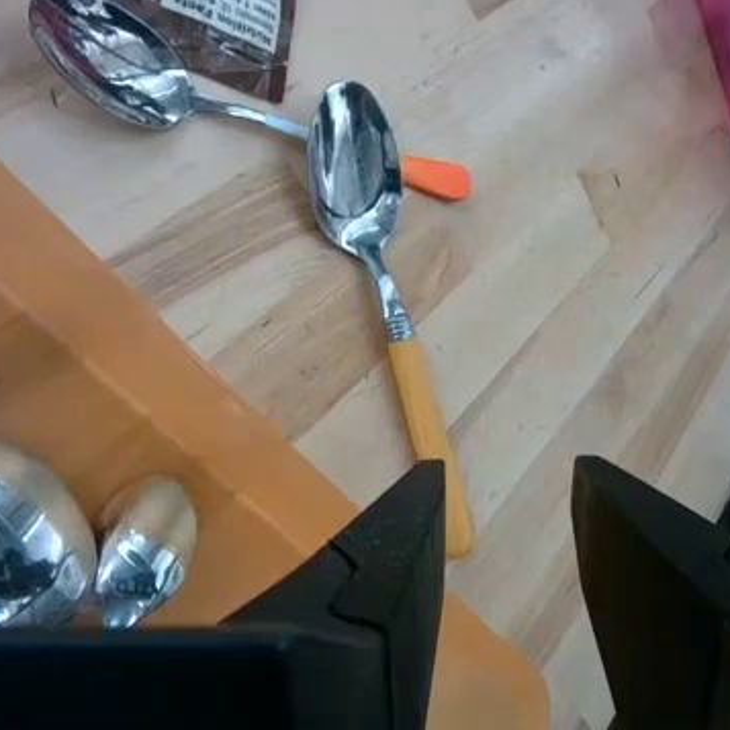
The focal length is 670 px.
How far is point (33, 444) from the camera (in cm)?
19.1
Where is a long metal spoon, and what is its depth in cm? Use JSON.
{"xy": [148, 518], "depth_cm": 19.9}
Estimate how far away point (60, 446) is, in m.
0.196
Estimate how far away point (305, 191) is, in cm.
24.9
